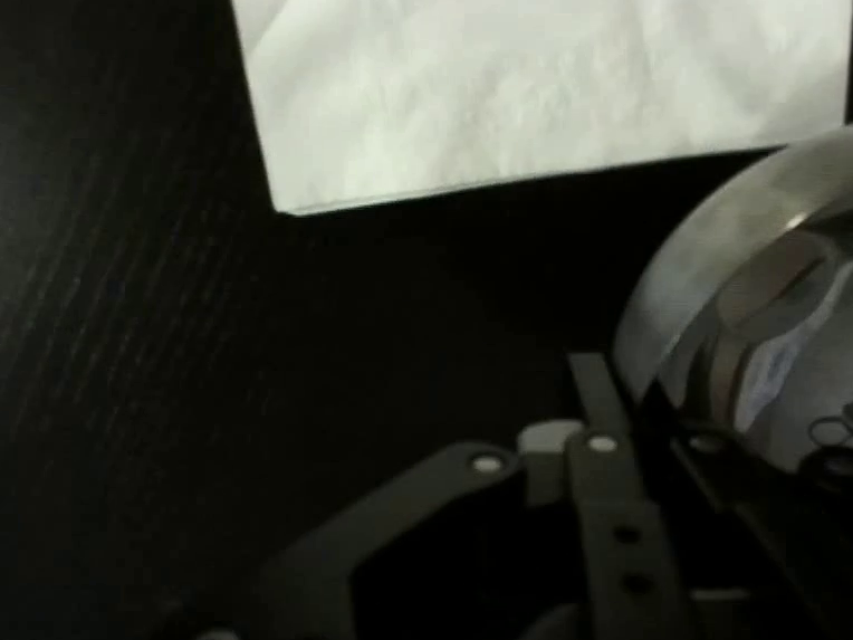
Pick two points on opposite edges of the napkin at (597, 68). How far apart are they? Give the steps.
Real size ≈ 17.0 cm
Opposite edges: (246, 68), (846, 68)
Apparent size = 846 - 246 = 600 px
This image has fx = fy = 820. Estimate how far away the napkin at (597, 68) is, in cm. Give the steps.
Depth = focal length · real size / apparent size = 820 · 17.0 / 600 = 23.2 cm
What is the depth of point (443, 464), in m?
0.121
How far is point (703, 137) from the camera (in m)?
0.239
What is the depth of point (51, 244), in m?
0.222
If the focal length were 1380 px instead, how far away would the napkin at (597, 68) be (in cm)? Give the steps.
Depth = focal length · real size / apparent size = 1380 · 17.0 / 600 = 39.1 cm
